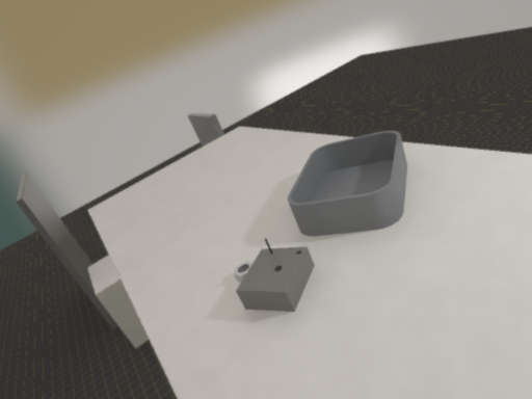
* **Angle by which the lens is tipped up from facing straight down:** 65 degrees
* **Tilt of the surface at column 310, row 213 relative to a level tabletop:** 90 degrees
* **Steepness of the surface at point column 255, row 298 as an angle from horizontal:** 90 degrees
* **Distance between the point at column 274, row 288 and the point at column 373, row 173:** 43.4cm
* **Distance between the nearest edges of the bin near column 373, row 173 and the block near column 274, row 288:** 8.8cm
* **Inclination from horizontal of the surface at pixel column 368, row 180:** 0 degrees
